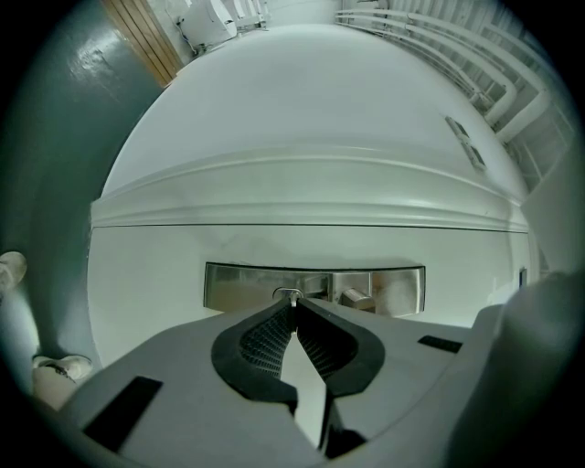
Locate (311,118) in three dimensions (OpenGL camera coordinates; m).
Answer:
(0.039, 0.223, -0.219)

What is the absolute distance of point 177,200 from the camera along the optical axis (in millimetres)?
201

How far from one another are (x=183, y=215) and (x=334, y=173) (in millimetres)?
251

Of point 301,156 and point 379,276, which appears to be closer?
point 379,276

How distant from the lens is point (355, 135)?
0.649 ft

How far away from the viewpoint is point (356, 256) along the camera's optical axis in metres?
0.167

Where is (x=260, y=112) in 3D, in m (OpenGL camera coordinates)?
(-0.067, 0.260, -0.237)

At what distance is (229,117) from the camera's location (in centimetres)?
24.3

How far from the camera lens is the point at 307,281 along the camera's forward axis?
16.0cm

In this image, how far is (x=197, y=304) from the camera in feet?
0.580

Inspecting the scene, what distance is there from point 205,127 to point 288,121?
19.9cm

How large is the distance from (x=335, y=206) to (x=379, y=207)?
6.6 centimetres

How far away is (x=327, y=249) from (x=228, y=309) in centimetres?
15.7

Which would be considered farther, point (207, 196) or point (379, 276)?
point (207, 196)

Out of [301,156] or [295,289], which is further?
[301,156]

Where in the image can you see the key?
(290,295)

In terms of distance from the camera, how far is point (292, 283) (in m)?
0.162

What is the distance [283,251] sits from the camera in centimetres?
17.7
